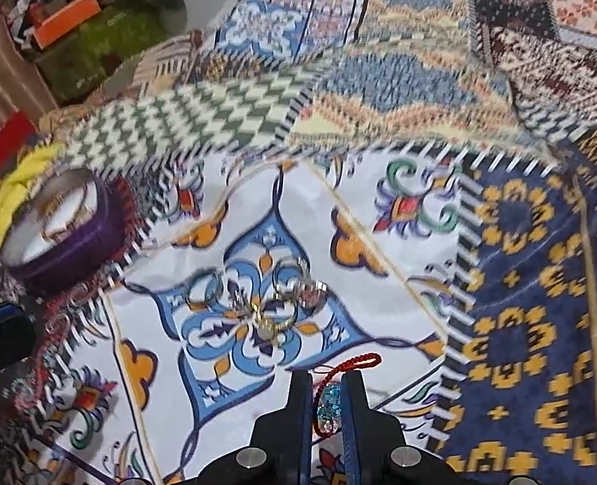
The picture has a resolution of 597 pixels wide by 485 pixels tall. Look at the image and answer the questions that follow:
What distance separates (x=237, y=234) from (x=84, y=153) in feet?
0.73

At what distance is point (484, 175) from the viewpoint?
18.4cm

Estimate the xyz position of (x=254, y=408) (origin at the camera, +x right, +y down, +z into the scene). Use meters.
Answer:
(-0.019, 0.070, 0.151)

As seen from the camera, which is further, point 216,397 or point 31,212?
point 31,212

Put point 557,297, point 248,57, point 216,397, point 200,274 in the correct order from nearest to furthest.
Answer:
point 557,297, point 216,397, point 200,274, point 248,57

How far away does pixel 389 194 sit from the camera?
0.632 ft

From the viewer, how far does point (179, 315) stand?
19.3cm

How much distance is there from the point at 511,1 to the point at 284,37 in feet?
1.23

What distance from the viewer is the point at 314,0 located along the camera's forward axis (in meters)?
0.54

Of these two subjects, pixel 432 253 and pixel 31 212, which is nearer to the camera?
pixel 432 253

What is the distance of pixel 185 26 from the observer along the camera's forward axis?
1538mm

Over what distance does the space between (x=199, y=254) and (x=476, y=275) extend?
14.8cm

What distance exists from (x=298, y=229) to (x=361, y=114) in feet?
0.33

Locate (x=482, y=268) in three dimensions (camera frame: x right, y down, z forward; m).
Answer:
(0.087, 0.011, 0.166)

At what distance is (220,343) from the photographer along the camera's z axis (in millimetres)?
177

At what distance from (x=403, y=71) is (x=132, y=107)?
0.838ft

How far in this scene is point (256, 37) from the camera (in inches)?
19.56

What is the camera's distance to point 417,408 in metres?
0.14

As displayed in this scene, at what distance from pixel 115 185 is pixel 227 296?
0.16 metres

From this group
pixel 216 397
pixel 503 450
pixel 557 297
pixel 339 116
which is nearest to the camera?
pixel 503 450

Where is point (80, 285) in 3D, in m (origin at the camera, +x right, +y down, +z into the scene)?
(-0.149, 0.025, 0.228)

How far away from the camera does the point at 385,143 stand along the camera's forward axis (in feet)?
0.68

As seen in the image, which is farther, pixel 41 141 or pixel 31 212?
pixel 41 141
